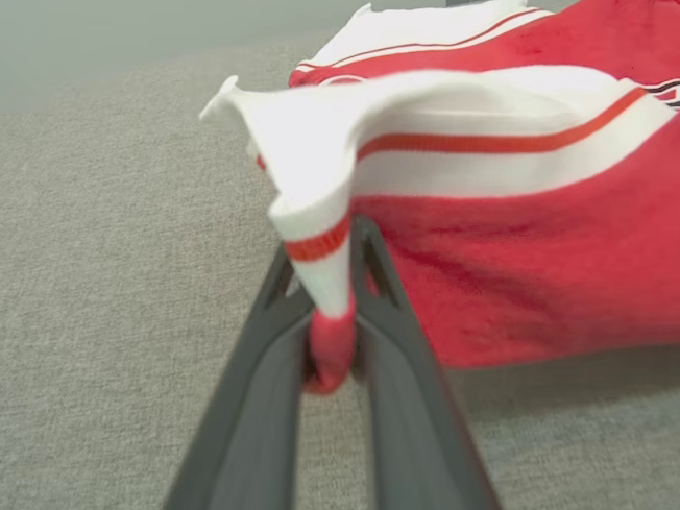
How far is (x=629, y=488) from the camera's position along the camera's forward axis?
0.146 m

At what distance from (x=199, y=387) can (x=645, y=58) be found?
262 mm

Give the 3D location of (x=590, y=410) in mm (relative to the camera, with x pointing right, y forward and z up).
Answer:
(74, 159, -46)

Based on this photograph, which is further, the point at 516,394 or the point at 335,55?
the point at 335,55

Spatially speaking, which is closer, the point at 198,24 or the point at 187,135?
the point at 187,135

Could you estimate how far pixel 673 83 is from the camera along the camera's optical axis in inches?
9.57

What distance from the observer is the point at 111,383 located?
0.612 ft

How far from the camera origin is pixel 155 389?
0.598 ft

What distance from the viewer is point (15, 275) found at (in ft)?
0.760

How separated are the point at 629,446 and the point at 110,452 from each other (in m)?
0.159

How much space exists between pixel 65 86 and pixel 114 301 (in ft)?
0.888

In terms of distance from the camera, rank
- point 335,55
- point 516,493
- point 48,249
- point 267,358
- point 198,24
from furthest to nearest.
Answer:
1. point 198,24
2. point 335,55
3. point 48,249
4. point 516,493
5. point 267,358

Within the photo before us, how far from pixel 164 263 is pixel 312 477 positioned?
0.365 ft

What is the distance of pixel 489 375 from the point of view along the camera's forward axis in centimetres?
16.9

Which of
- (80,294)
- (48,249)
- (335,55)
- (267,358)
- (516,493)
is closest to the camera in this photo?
(267,358)

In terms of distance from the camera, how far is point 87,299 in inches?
8.42

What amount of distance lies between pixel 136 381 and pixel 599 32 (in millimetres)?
280

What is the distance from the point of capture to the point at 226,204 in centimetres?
23.9

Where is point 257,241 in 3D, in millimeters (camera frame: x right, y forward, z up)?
(-36, 221, 6)

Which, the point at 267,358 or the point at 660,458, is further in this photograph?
the point at 660,458

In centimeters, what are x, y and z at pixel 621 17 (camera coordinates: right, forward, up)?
(15.4, 27.2, 13.0)

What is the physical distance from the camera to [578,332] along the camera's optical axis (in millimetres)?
131
